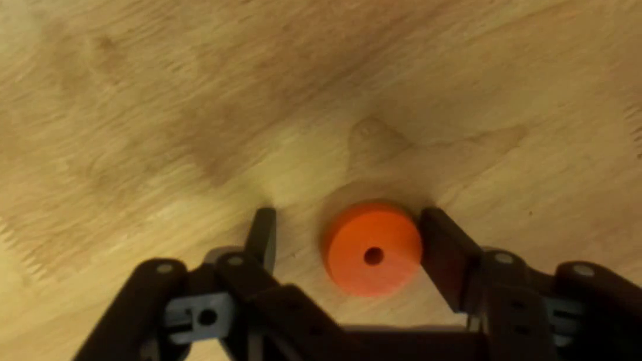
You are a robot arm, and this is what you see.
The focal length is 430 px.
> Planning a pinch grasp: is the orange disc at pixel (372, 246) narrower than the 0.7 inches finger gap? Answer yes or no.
No
